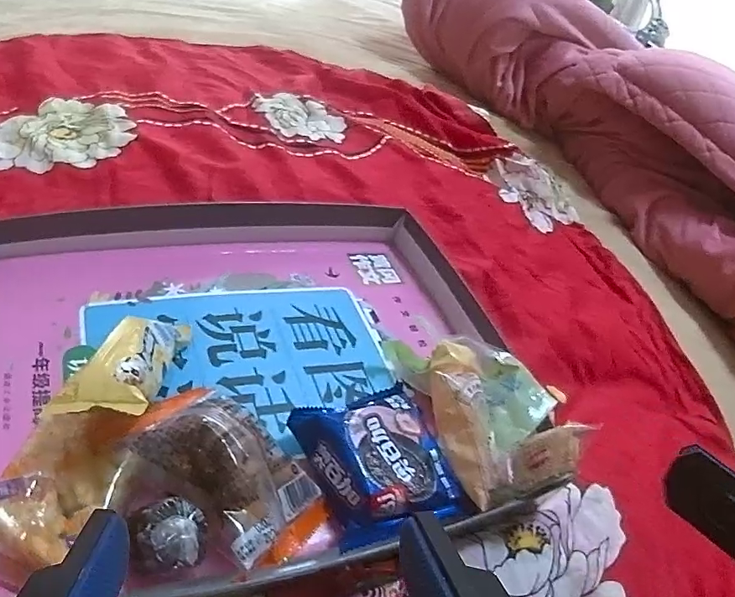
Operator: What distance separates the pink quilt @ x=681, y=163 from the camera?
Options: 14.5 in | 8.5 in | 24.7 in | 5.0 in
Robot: 24.7 in
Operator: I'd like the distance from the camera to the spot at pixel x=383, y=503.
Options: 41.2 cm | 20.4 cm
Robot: 20.4 cm
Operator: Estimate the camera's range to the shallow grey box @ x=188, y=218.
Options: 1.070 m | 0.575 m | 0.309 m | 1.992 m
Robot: 0.309 m
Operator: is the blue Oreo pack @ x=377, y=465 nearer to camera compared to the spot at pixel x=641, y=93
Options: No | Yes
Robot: Yes
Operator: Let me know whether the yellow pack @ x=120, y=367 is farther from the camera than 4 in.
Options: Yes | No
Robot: Yes
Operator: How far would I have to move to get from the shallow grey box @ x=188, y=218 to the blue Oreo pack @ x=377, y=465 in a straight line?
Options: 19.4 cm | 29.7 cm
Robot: 19.4 cm
